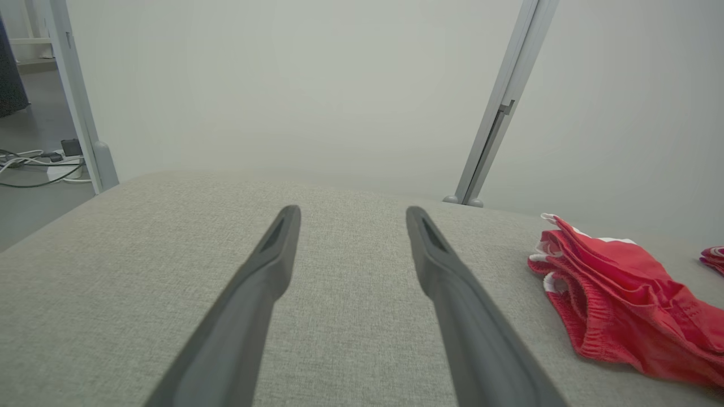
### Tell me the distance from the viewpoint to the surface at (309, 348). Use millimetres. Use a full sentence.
The z-distance from the camera to the surface at (309, 348) is 199 millimetres.

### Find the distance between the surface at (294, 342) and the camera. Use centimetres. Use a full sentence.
In camera coordinates, the surface at (294, 342) has a depth of 20.1 centimetres.

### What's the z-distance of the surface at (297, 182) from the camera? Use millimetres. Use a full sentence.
Along the camera's viewing axis, the surface at (297, 182) is 440 millimetres out.

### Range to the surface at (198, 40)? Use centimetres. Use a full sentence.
Measured from the camera, the surface at (198, 40) is 60.5 centimetres away.

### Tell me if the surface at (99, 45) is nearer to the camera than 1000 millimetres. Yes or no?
Yes

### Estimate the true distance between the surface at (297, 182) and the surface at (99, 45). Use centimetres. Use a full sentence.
The surface at (297, 182) and the surface at (99, 45) are 63.3 centimetres apart.

